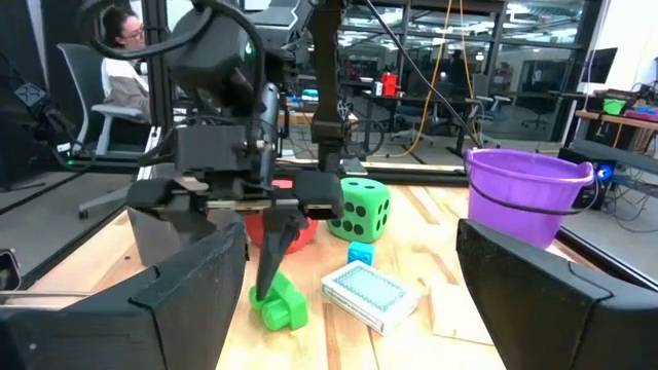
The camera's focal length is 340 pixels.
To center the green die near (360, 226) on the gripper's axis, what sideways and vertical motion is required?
right by 37 mm and down by 177 mm

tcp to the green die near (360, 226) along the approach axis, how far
about 339 mm

